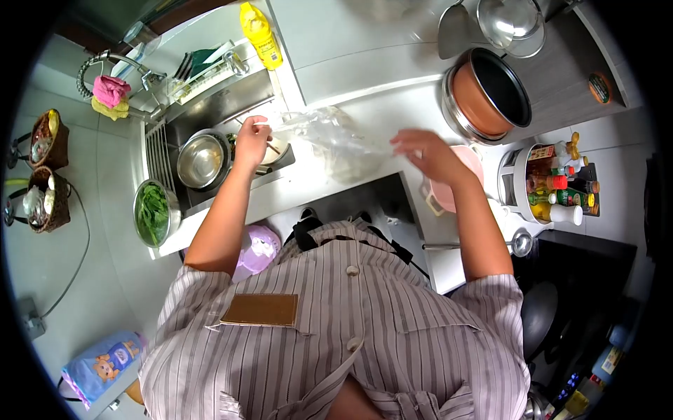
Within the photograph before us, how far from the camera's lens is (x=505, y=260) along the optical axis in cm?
25.9

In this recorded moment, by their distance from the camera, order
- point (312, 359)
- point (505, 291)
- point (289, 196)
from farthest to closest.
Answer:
point (289, 196), point (505, 291), point (312, 359)

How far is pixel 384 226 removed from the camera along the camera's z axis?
1299 mm

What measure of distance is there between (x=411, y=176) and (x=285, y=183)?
1.141 ft

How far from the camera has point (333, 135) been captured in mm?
380

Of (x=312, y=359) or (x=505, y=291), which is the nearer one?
(x=312, y=359)

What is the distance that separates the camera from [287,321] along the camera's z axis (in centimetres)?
17.1

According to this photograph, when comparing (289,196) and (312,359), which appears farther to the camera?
(289,196)

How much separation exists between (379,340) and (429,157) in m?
0.27

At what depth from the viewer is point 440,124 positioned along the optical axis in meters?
0.55

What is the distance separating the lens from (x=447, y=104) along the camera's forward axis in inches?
17.85

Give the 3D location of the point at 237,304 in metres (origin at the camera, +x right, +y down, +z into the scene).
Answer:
(-0.099, 0.100, 0.192)

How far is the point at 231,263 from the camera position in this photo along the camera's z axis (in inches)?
13.07

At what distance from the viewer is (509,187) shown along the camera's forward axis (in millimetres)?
495

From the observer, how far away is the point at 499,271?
25.8 centimetres

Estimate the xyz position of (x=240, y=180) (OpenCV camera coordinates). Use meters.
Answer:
(-0.157, -0.048, 0.344)

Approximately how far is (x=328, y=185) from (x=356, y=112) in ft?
0.70

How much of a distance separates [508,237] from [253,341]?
78.2 cm

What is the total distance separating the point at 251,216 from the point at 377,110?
46.7 cm

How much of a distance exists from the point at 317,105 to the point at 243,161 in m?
0.28

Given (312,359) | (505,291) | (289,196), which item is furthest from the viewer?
(289,196)

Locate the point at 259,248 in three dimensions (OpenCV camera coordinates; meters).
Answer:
(-0.438, 0.243, 1.222)
